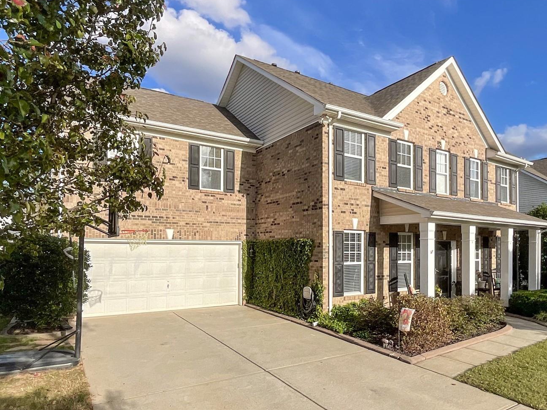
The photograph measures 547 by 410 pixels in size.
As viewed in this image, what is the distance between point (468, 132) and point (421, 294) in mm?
8093

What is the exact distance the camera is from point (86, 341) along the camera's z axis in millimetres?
8917

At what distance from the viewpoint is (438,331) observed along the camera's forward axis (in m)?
8.34

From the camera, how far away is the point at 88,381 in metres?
6.41

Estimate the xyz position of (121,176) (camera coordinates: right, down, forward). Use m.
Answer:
(-1.65, -0.31, 4.45)

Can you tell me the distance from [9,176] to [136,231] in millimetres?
9566

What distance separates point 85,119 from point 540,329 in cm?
1156

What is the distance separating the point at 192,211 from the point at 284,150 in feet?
11.6

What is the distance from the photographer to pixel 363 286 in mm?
11485

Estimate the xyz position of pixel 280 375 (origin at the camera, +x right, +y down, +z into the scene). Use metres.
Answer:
(0.14, 2.85, 6.64)

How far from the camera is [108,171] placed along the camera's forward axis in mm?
4431

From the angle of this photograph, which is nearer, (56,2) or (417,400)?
(56,2)

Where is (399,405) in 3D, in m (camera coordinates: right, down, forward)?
(1.76, 2.78, 5.42)

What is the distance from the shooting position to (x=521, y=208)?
72.8ft

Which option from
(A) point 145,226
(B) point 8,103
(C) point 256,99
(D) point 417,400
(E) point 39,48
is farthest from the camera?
(C) point 256,99

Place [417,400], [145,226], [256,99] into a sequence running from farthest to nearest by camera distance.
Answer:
[256,99]
[145,226]
[417,400]

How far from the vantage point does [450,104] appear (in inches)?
562

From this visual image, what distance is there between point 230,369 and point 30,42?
590 centimetres

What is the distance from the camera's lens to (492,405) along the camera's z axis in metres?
5.32

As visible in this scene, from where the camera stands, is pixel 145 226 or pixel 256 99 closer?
pixel 145 226

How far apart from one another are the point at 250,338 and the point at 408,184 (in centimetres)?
732

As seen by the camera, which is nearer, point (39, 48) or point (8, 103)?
point (8, 103)

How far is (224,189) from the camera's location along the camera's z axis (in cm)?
1352
